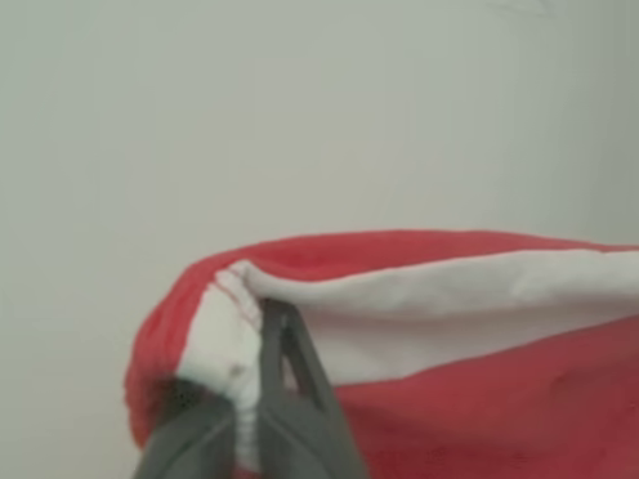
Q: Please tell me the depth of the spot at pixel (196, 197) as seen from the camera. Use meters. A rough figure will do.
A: Looks like 0.33 meters.
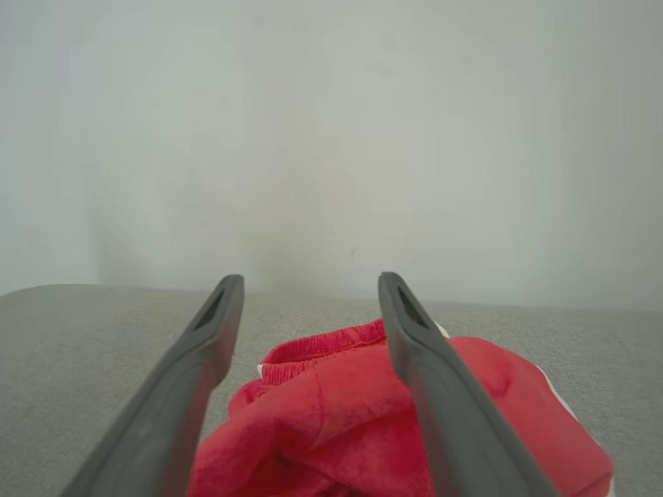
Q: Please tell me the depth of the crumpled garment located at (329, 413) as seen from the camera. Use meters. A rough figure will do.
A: Looks like 0.12 meters.
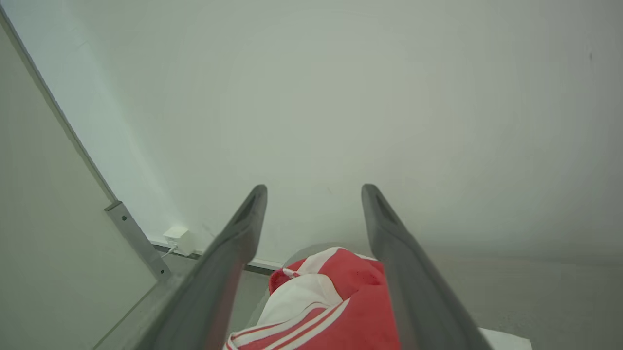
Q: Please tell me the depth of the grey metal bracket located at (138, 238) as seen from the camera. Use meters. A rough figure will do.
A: Looks like 0.73 meters.
